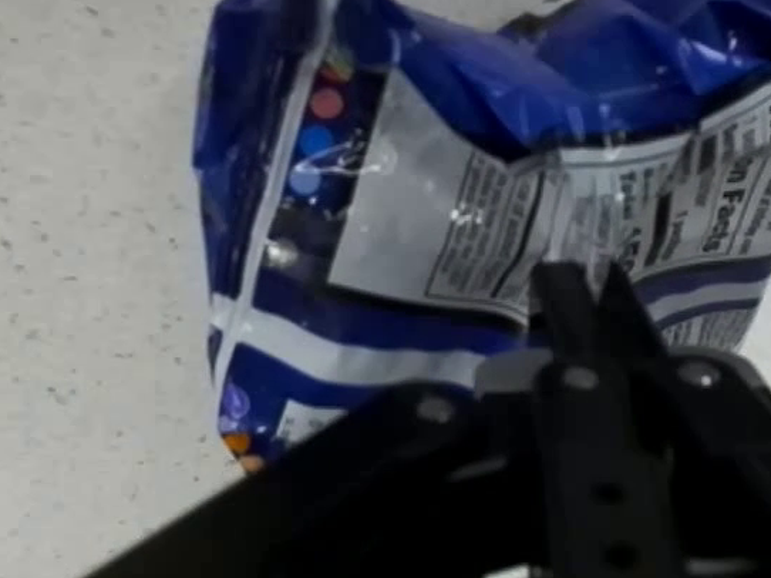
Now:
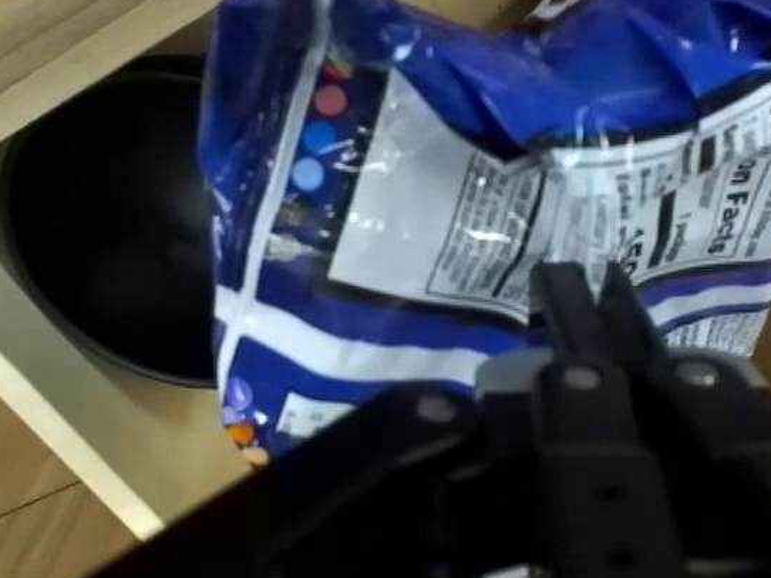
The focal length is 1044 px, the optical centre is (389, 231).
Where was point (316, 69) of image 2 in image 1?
moved
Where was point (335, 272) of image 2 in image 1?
moved
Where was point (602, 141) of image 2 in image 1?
moved
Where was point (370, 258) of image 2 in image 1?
moved
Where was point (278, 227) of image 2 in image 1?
moved
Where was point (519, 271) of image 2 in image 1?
moved
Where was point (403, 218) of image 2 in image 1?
moved
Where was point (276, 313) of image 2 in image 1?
moved
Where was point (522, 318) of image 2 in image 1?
moved
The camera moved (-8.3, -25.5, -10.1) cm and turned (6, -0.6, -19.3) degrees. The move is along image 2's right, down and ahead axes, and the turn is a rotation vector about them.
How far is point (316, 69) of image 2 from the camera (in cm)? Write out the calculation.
Same point in image 1: it moved, so can't triangulate
Depth by eye ≈ 15.9 cm
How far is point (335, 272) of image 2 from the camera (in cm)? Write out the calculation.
Same point in image 1: it moved, so can't triangulate
Depth by eye ≈ 17.1 cm
